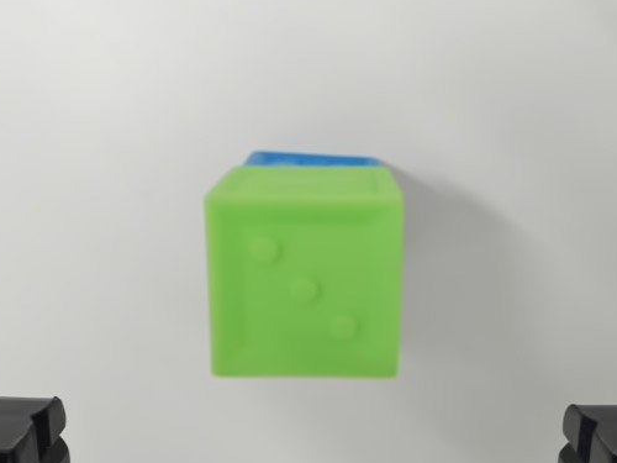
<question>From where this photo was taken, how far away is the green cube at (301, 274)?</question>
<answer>6.7 inches.</answer>
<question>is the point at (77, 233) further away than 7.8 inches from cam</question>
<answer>Yes.</answer>
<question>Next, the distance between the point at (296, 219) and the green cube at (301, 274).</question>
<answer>0.6 inches.</answer>
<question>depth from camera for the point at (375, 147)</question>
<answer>10.4 inches.</answer>
